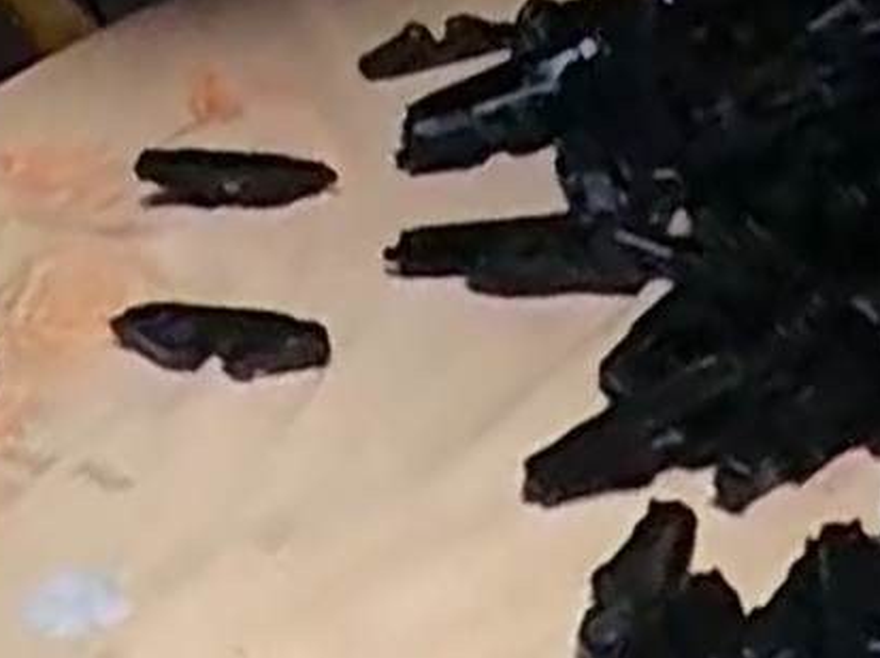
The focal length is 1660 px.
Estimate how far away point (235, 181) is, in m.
0.715
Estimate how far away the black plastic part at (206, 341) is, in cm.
58.6
